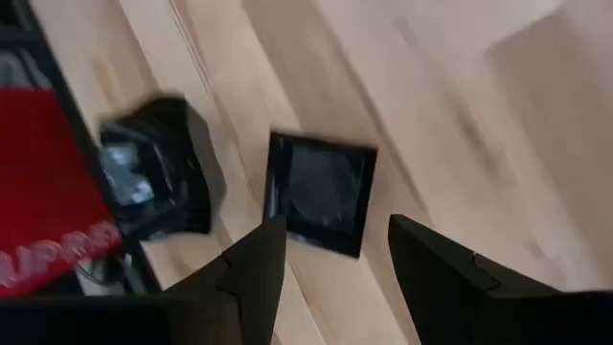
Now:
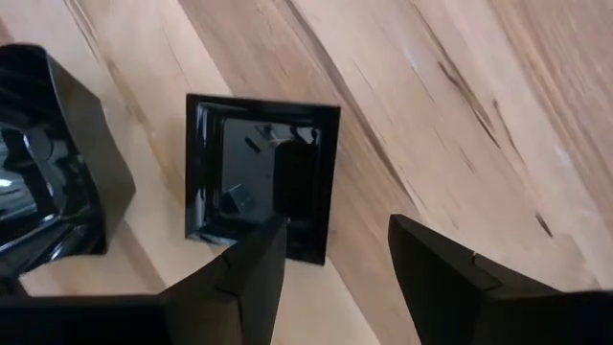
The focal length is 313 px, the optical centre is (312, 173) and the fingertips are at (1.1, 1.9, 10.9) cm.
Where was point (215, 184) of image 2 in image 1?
[283, 194]
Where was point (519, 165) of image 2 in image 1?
[518, 201]
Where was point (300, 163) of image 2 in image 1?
[345, 183]
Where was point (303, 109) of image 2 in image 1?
[351, 148]
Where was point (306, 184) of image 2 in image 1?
[349, 200]
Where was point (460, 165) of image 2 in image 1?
[470, 196]
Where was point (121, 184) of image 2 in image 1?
[216, 185]
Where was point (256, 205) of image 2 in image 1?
[313, 212]
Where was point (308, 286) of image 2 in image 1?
[348, 276]
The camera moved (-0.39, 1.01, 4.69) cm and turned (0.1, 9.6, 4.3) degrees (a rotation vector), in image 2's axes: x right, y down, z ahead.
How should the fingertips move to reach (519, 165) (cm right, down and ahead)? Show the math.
In image 1: (518, 201)
Lens distortion: small
Corrected for the turn = (518, 201) rotated by (-0.1, -9.6, -4.3) degrees = (451, 187)
Parallax in x = 451 - 519 = -68 px
Pixels from centre = 451 - 312 = 139 px
Depth = (focal length * move right - pixels from centre * move ahead) / parallax = (313 * (-0.39) - 139 * 4.69) / (-68) = (-122.07 - 651.91) / (-68) = -773.98 / (-68) = 11.4 cm
Right of the camera = (x - centre x) * depth / focal length = (519 - 312) * 11.4 / 313 = 7.5 cm
Down from the camera = (y - centre y) * depth / focal length = (165 - 173) * 11.4 / 313 = -0.3 cm
From the fingertips = (right, down, depth) - fingertips = (7.5, -0.3, 11.4) - (1.1, 1.9, 10.9) = (6.4, -2.2, 0.5) cm
If I closed now, would that point be between the fingertips? no
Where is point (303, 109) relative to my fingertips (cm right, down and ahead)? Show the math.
In image 1: (351, 148)
Lens distortion: small
Corrected for the turn = (351, 148) rotated by (-0.1, -9.6, -4.3) degrees = (296, 148)
Parallax in y = 148 - 109 = 39 px
Pixels from centre = 148 - 173 = -25 px
Depth = (focal length * move down - pixels from centre * move ahead) / parallax = (313 * 1.01 - (-25) * 4.69) / 39 = (316.13 - (-117.25)) / 39 = 433.38 / 39 = 11.1 cm
Right of the camera = (x - centre x) * depth / focal length = (303 - 312) * 11.1 / 313 = -0.3 cm
Down from the camera = (y - centre y) * depth / focal length = (109 - 173) * 11.1 / 313 = -2.3 cm
From the fingertips = (right, down, depth) - fingertips = (-0.3, -2.3, 11.1) - (1.1, 1.9, 10.9) = (-1.4, -4.2, 0.2) cm
If I closed now, would that point be between the fingertips? no
